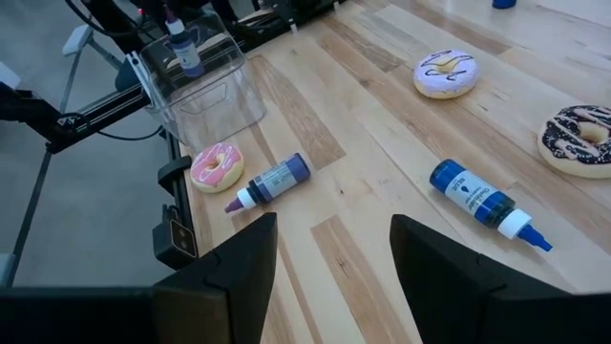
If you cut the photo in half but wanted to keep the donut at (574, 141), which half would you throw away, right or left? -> left
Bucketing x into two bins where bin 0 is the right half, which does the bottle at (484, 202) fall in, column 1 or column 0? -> column 0
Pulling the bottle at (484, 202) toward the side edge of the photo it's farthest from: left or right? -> left
